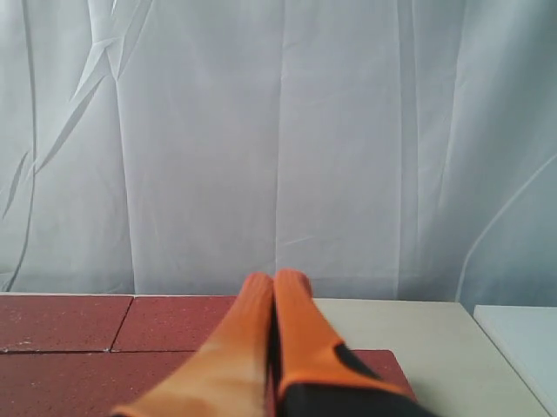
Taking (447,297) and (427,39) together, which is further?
(447,297)

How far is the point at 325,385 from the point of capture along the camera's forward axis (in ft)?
0.220

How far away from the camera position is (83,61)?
63.9 cm

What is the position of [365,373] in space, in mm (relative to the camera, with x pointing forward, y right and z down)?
(71, 15, 30)

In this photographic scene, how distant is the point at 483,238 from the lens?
763mm

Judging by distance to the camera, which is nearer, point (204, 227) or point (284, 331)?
point (284, 331)

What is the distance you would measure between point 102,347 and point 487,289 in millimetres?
660

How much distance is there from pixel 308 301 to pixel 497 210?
74.9 centimetres

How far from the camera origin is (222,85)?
2.144 ft

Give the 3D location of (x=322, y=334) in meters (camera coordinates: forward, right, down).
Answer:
(0.084, 0.009, 0.028)

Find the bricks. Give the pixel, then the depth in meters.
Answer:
(175, 324), 0.566 meters

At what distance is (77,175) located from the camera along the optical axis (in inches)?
27.25

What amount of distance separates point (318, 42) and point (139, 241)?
436 millimetres

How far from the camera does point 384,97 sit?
2.200 feet

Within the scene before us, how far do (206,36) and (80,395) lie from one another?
48.7 cm

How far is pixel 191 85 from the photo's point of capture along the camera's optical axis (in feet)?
2.139

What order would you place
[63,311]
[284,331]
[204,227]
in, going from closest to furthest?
[284,331]
[63,311]
[204,227]

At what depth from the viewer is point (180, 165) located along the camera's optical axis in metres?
0.690
